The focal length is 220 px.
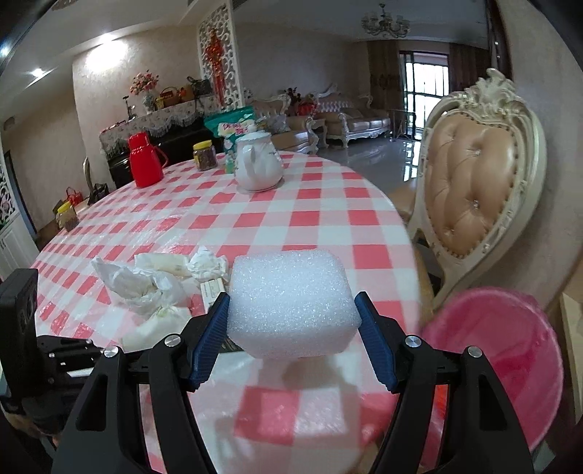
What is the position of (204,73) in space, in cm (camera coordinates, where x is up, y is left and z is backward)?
(225.1, 121.2, -223.3)

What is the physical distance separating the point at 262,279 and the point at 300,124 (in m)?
3.325

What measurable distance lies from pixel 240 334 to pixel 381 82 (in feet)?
19.527

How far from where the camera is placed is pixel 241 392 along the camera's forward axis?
0.588 ft

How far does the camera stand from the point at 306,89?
11.824 feet

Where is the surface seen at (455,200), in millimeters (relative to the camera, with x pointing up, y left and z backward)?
(100, -404, -450)

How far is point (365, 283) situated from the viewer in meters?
0.280

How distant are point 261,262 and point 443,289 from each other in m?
0.595

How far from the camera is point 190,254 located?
1.229 feet

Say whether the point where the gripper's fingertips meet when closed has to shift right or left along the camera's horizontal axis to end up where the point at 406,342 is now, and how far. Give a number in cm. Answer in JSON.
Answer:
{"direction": "right", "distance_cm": 4.2}

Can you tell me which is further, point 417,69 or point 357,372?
point 417,69

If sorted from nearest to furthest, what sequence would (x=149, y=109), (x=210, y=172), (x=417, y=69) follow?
(x=210, y=172) → (x=149, y=109) → (x=417, y=69)

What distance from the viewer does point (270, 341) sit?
11.0 centimetres

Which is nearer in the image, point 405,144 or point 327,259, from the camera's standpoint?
point 327,259

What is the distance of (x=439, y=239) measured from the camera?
583 millimetres

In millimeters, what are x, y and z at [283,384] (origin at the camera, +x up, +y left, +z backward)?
(-139, 10, -185)

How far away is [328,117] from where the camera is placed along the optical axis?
11.372 ft

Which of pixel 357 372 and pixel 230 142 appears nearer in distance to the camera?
pixel 357 372

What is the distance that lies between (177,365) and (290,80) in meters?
4.364

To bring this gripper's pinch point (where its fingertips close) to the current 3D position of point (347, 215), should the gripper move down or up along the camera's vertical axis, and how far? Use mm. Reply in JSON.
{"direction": "up", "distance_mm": 86}

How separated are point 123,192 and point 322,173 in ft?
2.930

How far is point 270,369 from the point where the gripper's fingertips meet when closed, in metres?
0.120

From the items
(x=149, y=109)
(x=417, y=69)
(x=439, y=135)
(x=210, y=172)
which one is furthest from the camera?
(x=417, y=69)

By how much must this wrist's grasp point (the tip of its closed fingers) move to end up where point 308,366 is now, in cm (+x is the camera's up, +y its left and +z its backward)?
(-9.0, -1.4, -7.0)

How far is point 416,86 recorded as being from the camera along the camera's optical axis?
3719 mm

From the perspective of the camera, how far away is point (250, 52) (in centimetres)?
259.8

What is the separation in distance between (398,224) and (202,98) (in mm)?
2866
